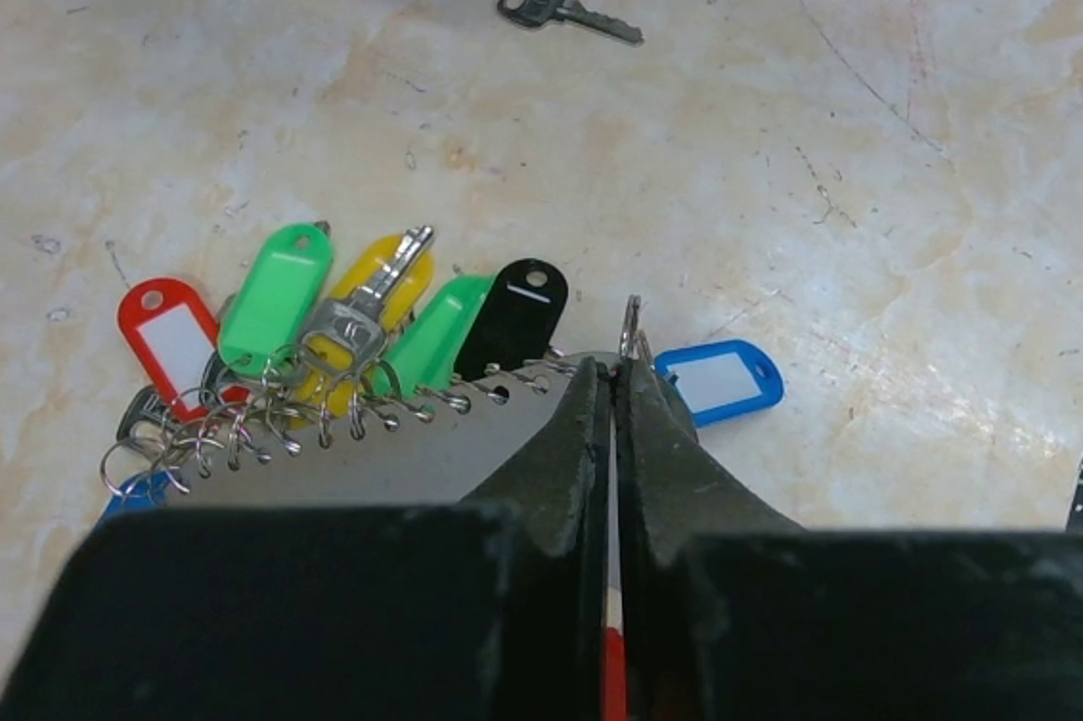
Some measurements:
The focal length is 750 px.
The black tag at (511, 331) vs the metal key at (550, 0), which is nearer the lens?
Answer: black tag
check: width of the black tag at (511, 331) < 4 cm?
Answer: yes
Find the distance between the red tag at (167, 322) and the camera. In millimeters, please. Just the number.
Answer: 217
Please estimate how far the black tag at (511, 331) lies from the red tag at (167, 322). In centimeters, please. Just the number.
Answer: 10.2
